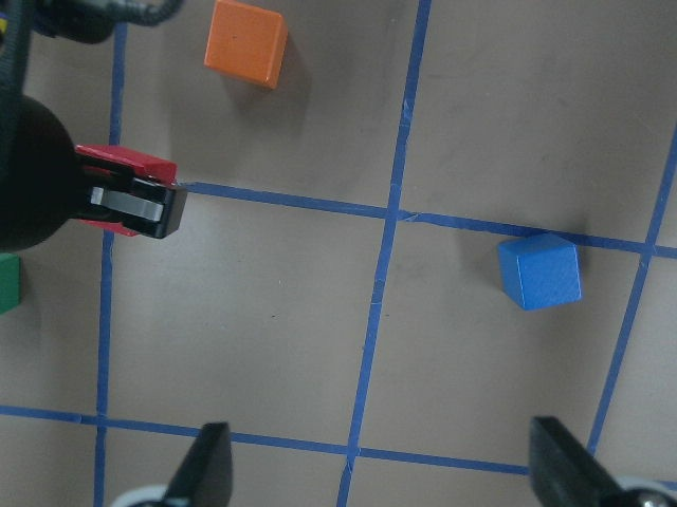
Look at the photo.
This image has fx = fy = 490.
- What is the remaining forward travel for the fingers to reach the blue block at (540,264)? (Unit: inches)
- 9.5 inches
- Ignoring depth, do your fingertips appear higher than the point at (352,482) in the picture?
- yes
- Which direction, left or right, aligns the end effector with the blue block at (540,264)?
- right
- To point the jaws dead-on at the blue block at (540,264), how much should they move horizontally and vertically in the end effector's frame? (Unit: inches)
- right 5.8 inches, then up 0.9 inches
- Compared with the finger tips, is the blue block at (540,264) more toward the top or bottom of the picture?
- top
